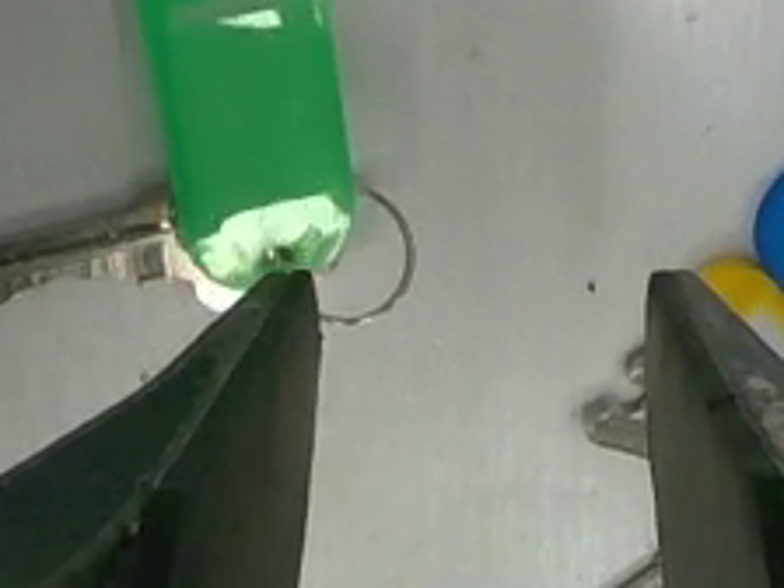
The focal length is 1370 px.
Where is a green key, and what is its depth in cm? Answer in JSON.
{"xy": [239, 36], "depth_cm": 15.7}
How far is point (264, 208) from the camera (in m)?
0.164
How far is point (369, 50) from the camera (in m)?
0.169
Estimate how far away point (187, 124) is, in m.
0.156
